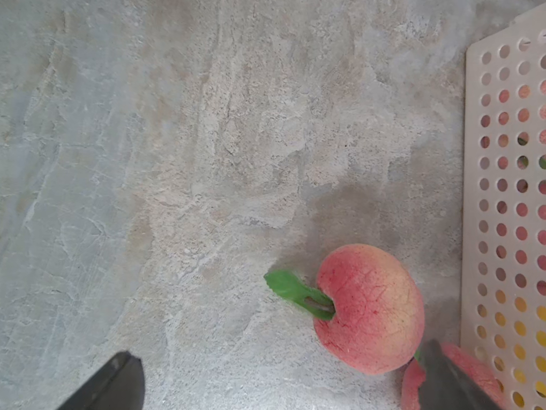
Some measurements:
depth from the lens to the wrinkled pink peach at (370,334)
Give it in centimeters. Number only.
18.7
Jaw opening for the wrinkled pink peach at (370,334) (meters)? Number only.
0.050
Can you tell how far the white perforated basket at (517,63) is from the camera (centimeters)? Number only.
24.2
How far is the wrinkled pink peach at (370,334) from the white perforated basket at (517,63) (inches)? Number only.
7.5
